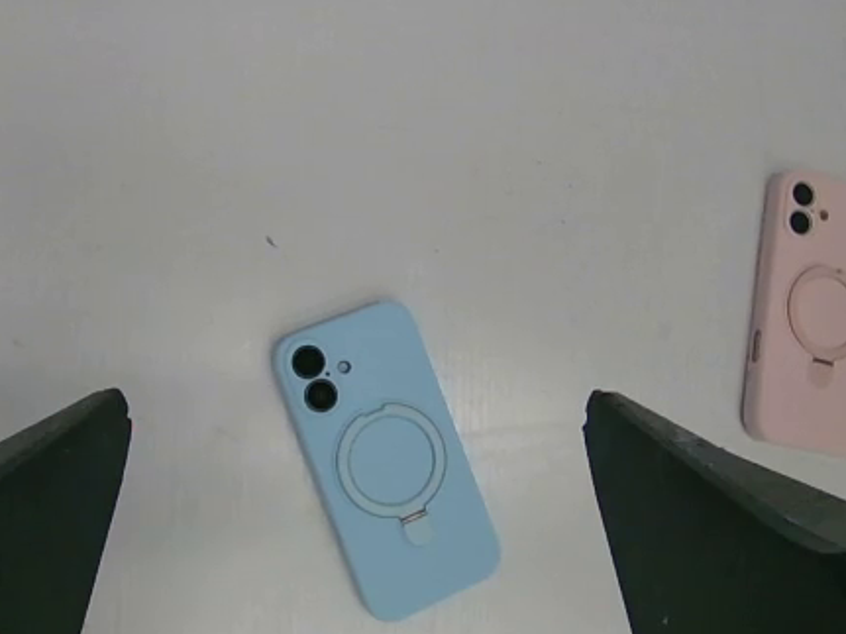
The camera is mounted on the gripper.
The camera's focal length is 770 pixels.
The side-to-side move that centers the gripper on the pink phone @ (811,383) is 10 in to the right.
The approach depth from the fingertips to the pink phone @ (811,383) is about 7 in.
